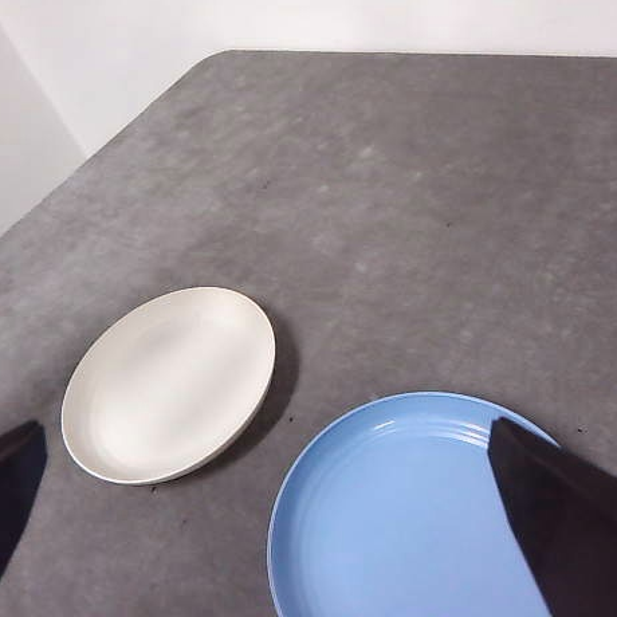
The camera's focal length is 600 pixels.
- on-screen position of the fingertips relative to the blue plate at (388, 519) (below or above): Above.
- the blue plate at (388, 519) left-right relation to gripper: Right.
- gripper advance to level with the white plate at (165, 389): 37.0 centimetres.
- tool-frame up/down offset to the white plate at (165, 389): Down by 20.5 centimetres.
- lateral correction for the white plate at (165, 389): Left.
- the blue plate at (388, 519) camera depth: 39.7 centimetres.
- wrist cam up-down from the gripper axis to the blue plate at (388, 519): Down by 21.0 centimetres.
